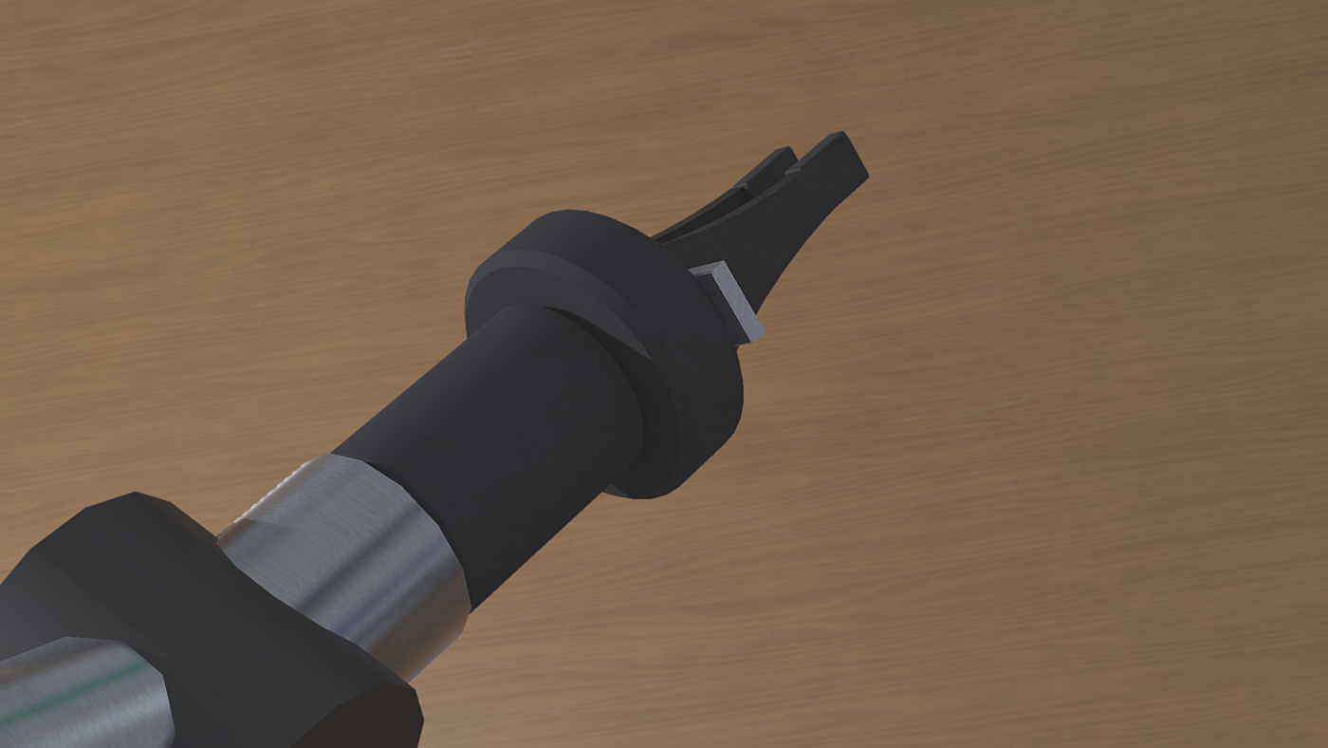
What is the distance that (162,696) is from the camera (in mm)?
614

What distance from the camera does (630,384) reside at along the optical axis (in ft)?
2.348

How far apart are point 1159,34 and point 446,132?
46.9cm

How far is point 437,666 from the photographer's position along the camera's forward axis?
1.666m

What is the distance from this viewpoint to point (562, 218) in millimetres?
731

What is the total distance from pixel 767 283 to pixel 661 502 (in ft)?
3.037

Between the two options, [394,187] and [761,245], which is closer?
[761,245]

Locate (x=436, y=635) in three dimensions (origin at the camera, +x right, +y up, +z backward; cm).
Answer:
(-5.6, -6.5, -67.3)

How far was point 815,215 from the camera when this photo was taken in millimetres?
777

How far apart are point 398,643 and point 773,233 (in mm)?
175

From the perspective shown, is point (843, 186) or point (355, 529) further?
point (843, 186)

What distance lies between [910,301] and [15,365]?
0.593 meters

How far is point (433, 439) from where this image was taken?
26.89 inches

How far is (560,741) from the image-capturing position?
1.633m

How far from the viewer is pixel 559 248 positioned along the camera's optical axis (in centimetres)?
71.7

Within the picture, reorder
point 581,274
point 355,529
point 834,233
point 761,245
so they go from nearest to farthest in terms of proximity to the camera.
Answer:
1. point 355,529
2. point 581,274
3. point 761,245
4. point 834,233

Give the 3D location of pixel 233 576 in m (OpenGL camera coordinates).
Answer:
(-0.101, -0.048, -0.643)

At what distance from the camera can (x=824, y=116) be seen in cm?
176.0

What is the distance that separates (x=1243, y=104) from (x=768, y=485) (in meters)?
0.383

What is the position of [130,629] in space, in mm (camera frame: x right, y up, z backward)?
(-122, -58, -622)

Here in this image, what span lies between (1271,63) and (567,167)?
45.4 cm

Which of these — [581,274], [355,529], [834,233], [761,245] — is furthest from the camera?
[834,233]
